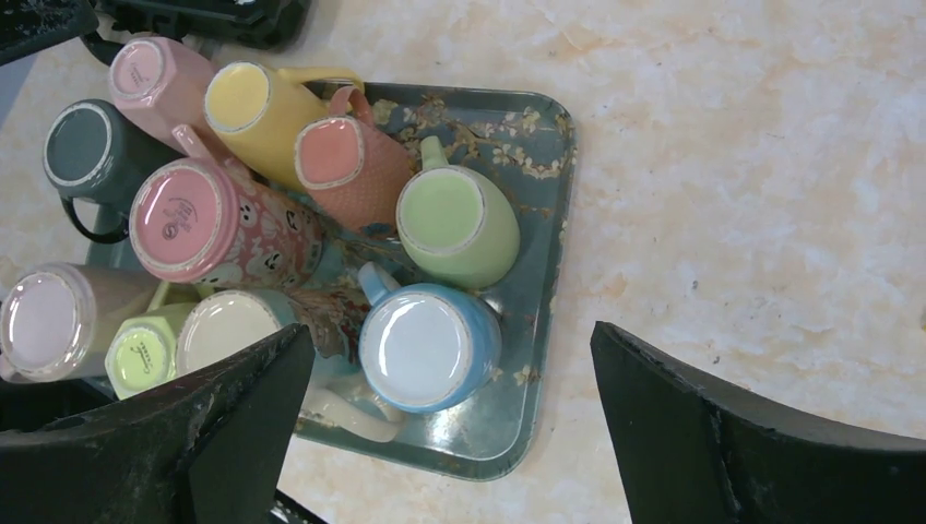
In this photo, with respect to the yellow mug located at (261, 106), does the green mug located at (454, 213) appear left or right? right
With respect to the blue mug located at (429, 333), is the yellow mug located at (261, 106) on the right or the left as seen in the photo? left
what's the camera-frame offset from the green mug located at (454, 213) to the handle located at (377, 283) (left/right, up/down, forward/back)? (in mm) left 54mm, then down 44mm, then forward 37mm
Robot gripper fingers open to 37mm: is the blue mug located at (429, 333) narrow enough to fit between them? True or false? false
Considering only the image's vertical axis, to reach the green mug located at (454, 213), which way does the blue mug located at (429, 333) need to move? up
To get the blue mug located at (429, 333) to the yellow mug located at (261, 106), which way does it have to go in the frame: down or up? up
